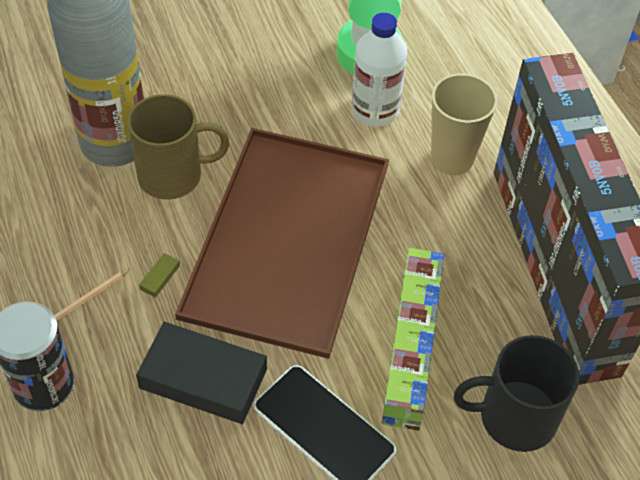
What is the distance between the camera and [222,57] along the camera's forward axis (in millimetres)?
1469

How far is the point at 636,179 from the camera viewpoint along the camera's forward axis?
4.500 ft

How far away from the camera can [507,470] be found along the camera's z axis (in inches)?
45.06

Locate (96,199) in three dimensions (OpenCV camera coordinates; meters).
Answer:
(-0.270, -0.049, 1.329)

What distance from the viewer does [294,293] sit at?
1.257m

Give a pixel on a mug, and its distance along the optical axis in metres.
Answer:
(172,159), 1.272 metres

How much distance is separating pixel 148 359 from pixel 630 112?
5.683 ft

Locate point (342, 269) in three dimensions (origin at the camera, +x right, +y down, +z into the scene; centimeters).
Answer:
(2.6, 3.4, 127.8)

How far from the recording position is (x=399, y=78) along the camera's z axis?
4.429ft

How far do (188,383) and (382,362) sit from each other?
0.707 ft

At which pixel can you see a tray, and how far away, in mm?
[285,243], 1296 mm

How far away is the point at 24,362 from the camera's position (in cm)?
107.5

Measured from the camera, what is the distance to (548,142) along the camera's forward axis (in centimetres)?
116.3

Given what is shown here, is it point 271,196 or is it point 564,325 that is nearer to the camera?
point 564,325

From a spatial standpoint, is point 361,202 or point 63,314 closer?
point 63,314

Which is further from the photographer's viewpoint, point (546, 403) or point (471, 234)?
point (471, 234)

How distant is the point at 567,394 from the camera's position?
1.131m

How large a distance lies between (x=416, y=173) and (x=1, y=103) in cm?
53.8

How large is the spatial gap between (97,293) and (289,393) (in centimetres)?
25.2
